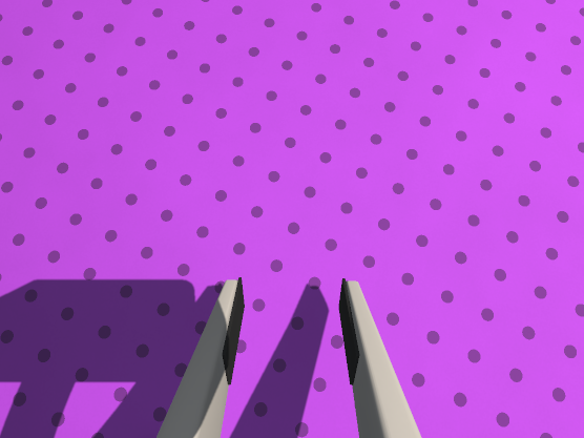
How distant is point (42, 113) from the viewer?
12.7cm

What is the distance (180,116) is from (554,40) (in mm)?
163

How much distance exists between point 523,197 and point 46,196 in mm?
186

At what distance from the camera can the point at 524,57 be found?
0.418 feet

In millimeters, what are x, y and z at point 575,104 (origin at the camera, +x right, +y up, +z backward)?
(118, 48, -124)

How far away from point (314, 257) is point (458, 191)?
62 millimetres

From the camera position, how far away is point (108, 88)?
0.420 feet

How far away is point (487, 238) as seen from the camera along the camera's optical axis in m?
0.116

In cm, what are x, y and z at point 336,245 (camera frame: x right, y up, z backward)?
(1.7, -1.0, -11.6)

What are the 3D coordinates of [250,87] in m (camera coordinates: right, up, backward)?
(-0.017, 0.055, -0.127)

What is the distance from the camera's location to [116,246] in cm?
11.8

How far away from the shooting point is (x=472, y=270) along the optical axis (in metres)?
0.114

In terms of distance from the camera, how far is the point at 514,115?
4.86 inches

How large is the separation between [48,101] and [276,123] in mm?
94

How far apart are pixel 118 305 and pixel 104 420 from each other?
0.038 metres

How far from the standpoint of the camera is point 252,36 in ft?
0.429

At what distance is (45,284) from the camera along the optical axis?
0.381 ft
